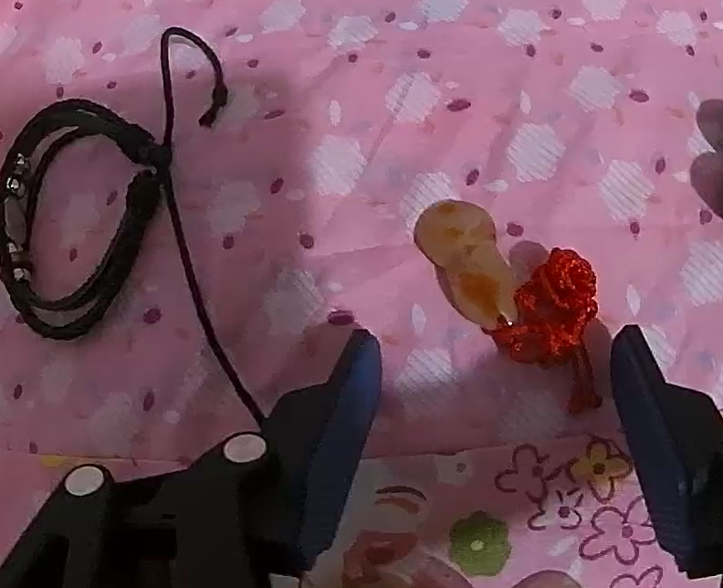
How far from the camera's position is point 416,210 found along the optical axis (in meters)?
0.140

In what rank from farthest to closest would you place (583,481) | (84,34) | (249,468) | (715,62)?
(84,34)
(715,62)
(583,481)
(249,468)

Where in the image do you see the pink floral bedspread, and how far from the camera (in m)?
(403, 60), 0.153 m

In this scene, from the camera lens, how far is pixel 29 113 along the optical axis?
164mm

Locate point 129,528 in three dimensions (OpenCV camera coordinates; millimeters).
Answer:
(-36, 35, 74)

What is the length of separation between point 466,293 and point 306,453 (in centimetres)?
5.9

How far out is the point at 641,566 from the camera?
10.8 cm

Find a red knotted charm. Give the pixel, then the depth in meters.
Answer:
(550, 302), 0.121 meters

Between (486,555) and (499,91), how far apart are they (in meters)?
0.120

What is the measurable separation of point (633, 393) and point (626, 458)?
0.097 feet

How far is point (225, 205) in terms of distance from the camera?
0.147 metres

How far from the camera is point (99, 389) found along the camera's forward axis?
0.139 metres

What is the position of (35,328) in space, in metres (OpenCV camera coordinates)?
(-0.096, 0.013, 0.144)

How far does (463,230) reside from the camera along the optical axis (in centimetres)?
13.3

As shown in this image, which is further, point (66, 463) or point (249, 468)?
point (66, 463)

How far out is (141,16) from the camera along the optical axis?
171 millimetres

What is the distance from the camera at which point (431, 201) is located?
14.0 cm

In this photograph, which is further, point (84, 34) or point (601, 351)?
point (84, 34)

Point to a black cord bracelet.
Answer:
(152,161)

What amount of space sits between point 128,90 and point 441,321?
0.122 metres
